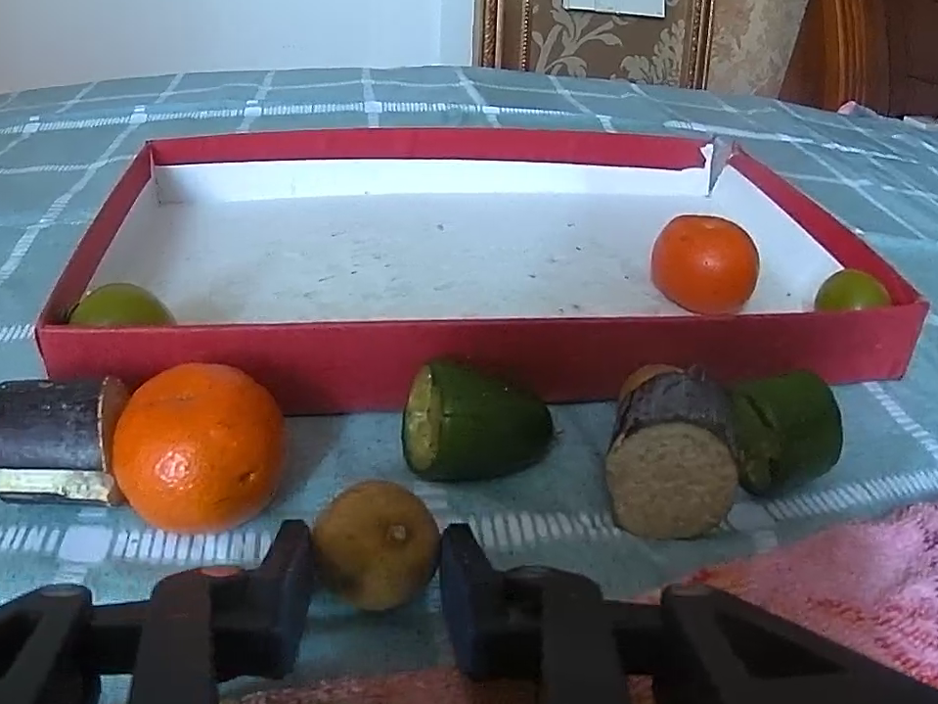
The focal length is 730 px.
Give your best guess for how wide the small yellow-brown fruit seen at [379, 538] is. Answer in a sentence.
Measured across, the small yellow-brown fruit seen at [379, 538] comes to 2.6 centimetres.
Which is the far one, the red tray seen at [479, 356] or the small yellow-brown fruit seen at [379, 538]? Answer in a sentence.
Of the pair the red tray seen at [479, 356] and the small yellow-brown fruit seen at [379, 538], the one farther out is the red tray.
